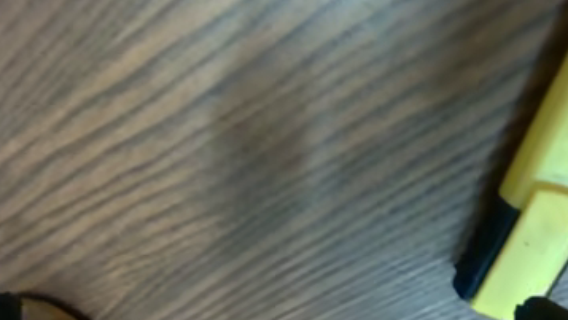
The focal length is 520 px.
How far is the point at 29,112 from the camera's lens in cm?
17.8

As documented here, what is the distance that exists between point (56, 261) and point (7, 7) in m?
0.098

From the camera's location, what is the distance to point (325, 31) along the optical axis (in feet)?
0.471

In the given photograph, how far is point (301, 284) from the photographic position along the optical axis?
0.585ft

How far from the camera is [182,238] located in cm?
18.3

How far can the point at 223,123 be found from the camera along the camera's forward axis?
162 millimetres

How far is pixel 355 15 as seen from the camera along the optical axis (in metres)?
0.140

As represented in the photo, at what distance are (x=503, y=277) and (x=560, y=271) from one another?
14mm

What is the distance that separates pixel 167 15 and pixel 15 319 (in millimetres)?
94

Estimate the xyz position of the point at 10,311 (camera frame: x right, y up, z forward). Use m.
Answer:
(-0.050, -0.028, 0.094)

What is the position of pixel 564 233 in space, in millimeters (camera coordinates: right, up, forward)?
(71, -18, 134)

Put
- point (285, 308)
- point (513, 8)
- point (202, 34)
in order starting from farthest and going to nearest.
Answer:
point (285, 308), point (202, 34), point (513, 8)

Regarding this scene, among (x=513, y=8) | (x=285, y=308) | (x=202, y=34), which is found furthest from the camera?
(x=285, y=308)

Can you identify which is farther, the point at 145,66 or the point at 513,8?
the point at 145,66

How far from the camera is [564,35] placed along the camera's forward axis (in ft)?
0.427

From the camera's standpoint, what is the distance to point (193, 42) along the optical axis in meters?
0.154

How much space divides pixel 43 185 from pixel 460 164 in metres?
0.146

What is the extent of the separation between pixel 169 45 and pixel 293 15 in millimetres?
40

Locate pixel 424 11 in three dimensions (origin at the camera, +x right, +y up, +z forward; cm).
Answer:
(3.7, 3.9, 13.6)

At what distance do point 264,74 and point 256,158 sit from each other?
0.091 feet

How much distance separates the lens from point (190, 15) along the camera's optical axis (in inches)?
5.94

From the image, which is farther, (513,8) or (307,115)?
(307,115)
